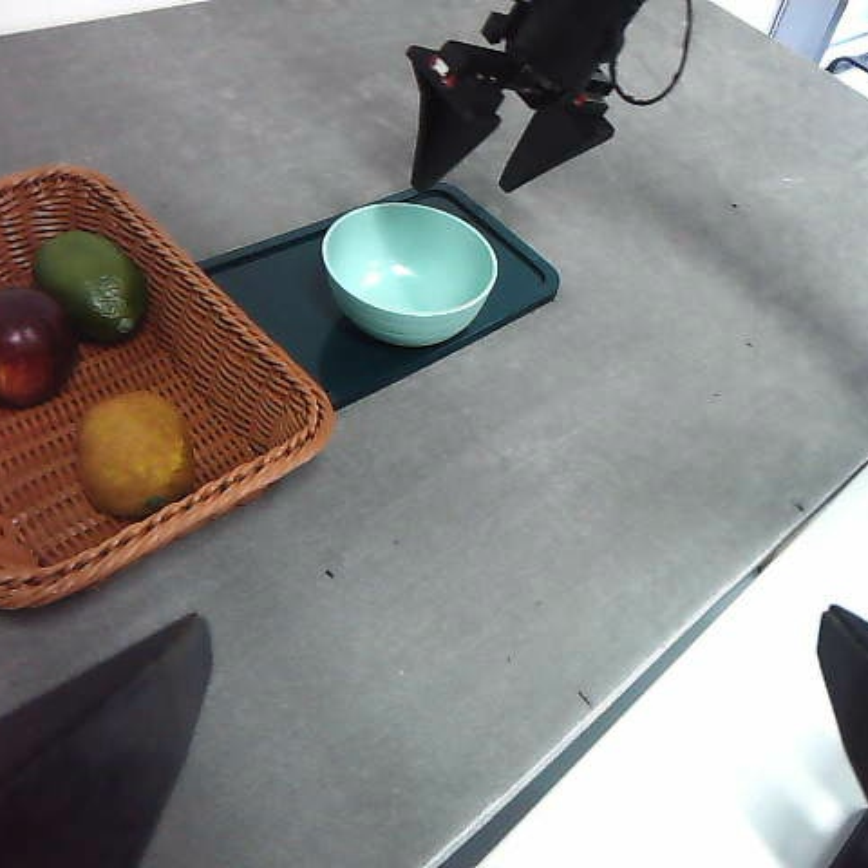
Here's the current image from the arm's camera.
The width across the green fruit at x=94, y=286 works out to 5 centimetres.
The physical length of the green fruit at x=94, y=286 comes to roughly 8 centimetres.
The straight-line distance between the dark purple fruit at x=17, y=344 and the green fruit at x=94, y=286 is 6 centimetres.
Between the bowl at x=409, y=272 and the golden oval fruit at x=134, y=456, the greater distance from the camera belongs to the bowl.
